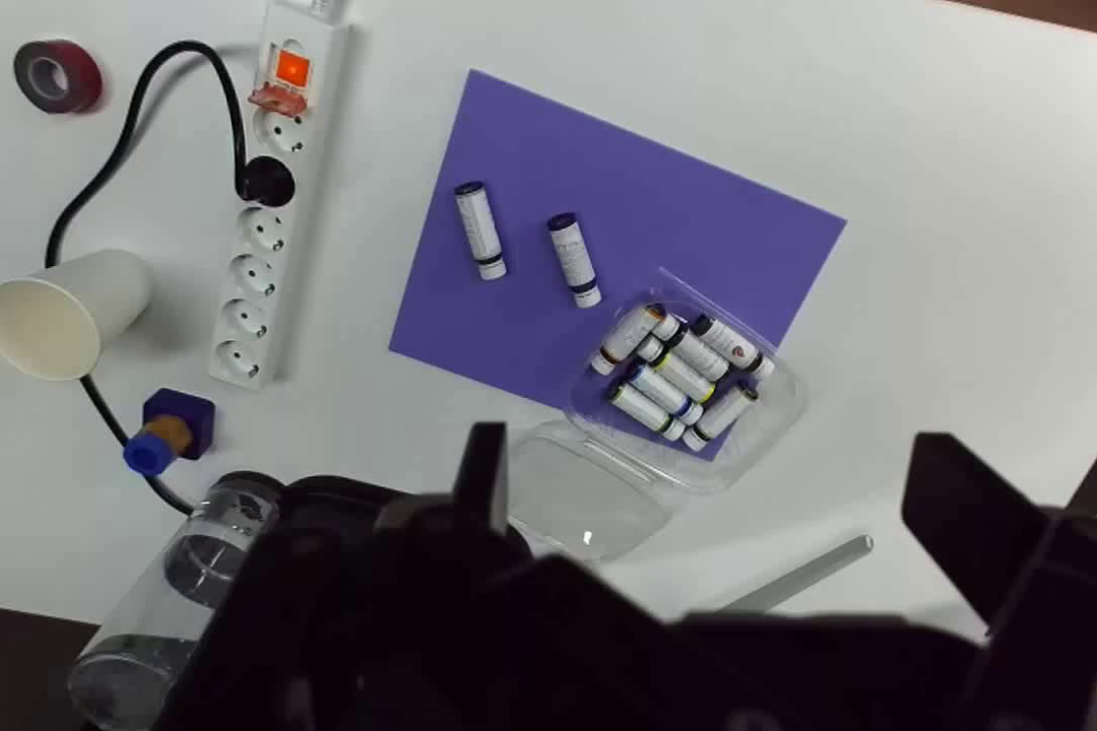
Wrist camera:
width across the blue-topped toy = 2.4 inches
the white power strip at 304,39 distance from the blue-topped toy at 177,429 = 14.6 inches
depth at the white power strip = 21.0 inches
